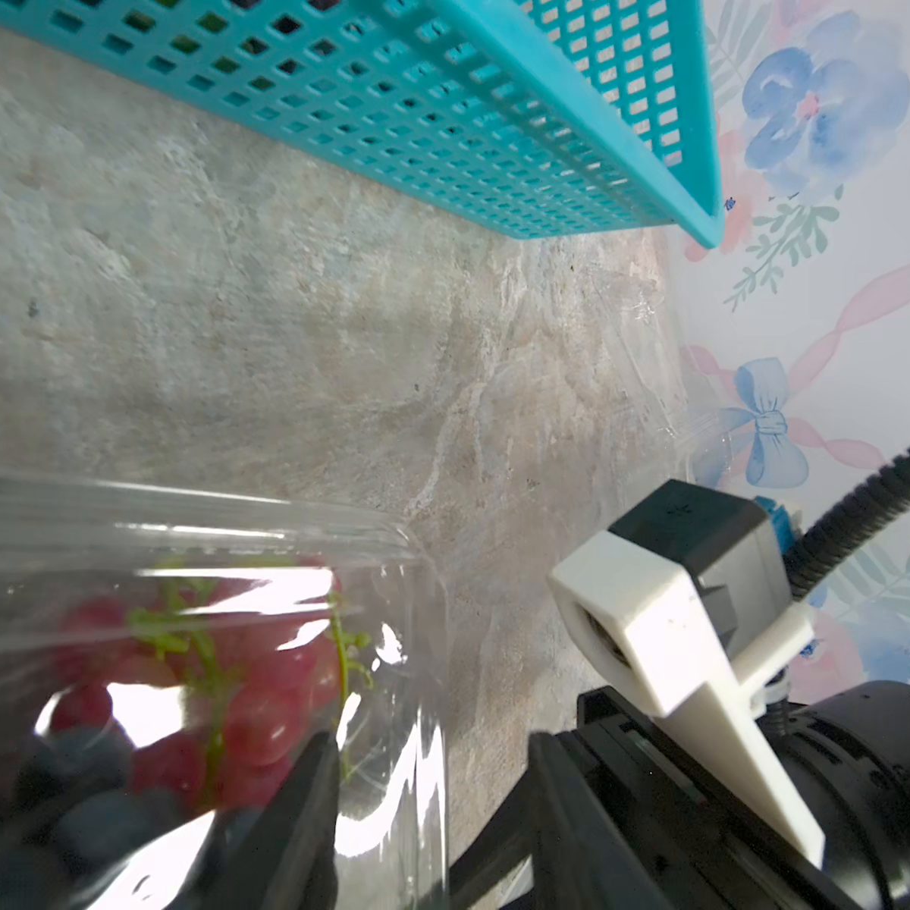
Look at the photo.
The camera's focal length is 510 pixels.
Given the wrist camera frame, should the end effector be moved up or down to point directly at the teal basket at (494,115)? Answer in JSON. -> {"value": "up"}
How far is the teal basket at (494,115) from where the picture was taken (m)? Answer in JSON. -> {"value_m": 0.152}
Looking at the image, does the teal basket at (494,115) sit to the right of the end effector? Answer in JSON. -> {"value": true}
